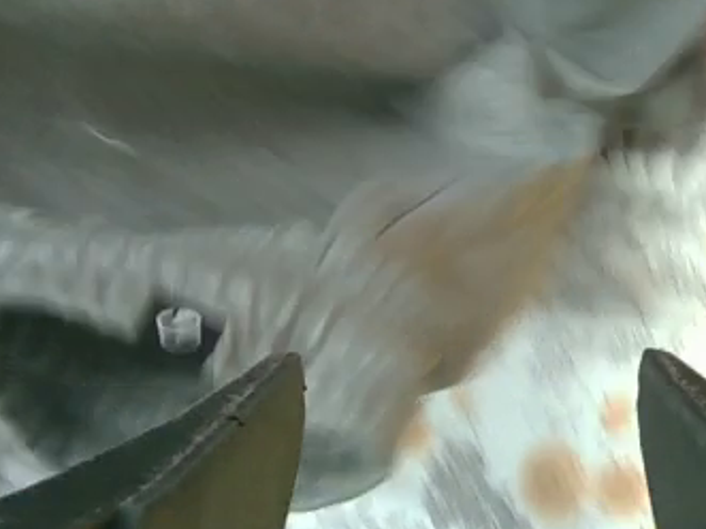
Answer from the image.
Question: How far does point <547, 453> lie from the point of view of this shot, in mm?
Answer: 444

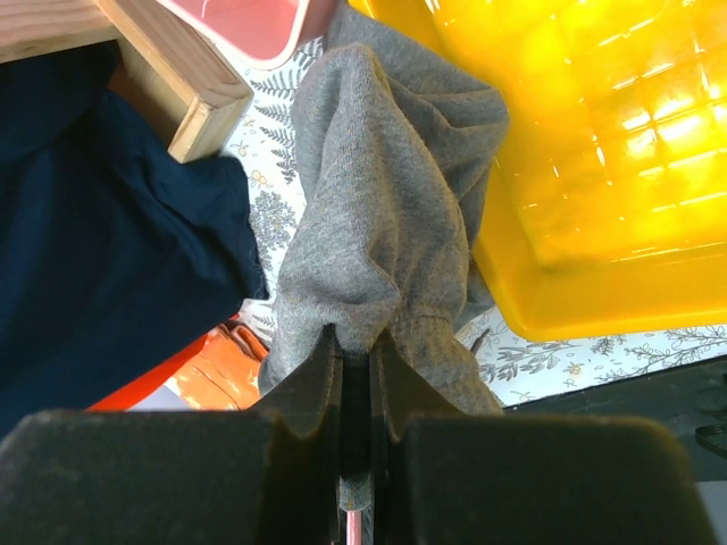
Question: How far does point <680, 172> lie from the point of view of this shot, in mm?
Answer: 253

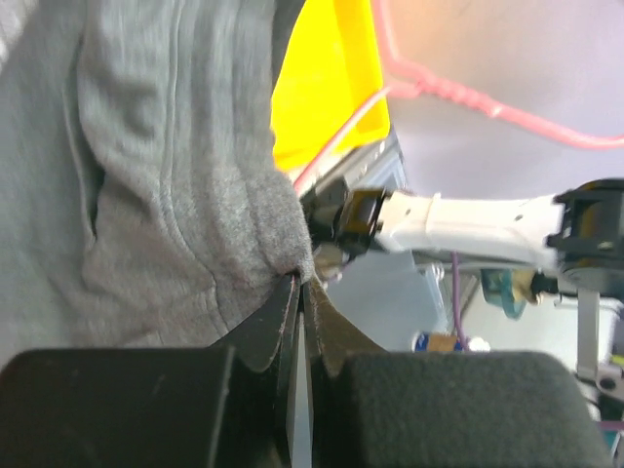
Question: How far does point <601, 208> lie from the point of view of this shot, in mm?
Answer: 340

